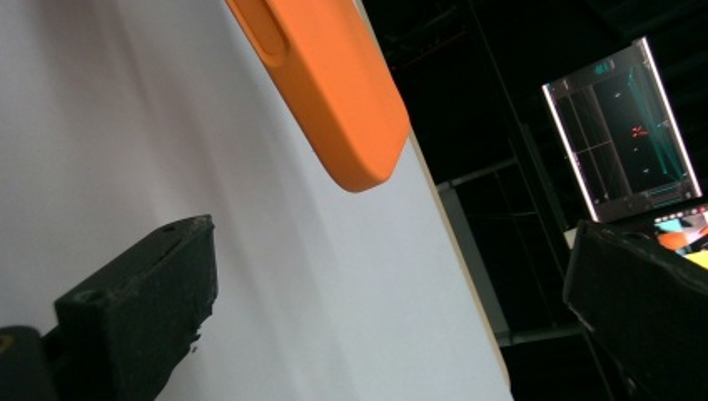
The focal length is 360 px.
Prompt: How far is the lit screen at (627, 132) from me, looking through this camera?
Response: 114.6 cm

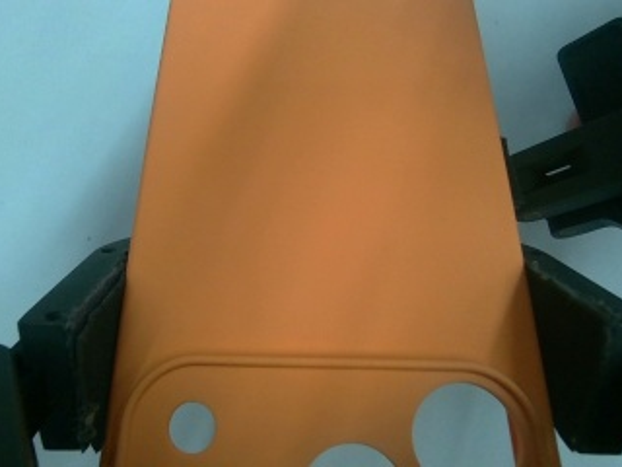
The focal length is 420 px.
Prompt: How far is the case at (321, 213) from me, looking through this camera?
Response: 7.6 cm

